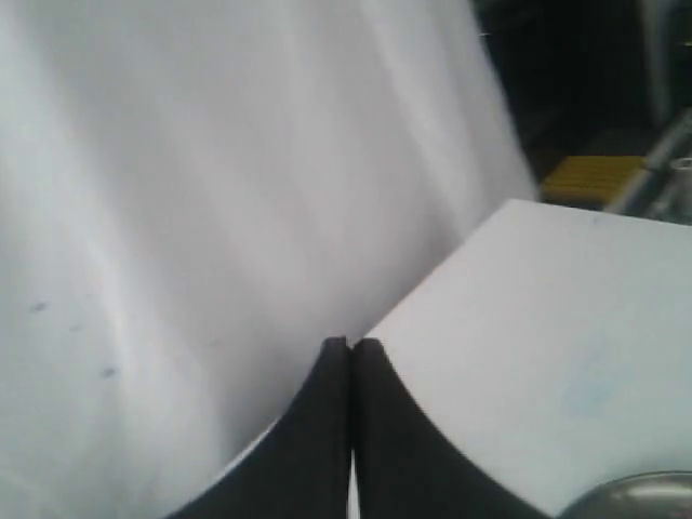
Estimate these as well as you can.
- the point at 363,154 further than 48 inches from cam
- no
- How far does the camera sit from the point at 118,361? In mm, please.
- 592 millimeters
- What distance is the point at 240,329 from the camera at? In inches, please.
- 26.1 inches
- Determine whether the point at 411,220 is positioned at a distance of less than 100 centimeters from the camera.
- yes
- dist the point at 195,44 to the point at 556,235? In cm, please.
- 55.2 centimeters
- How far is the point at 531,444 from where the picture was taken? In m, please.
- 0.512 meters
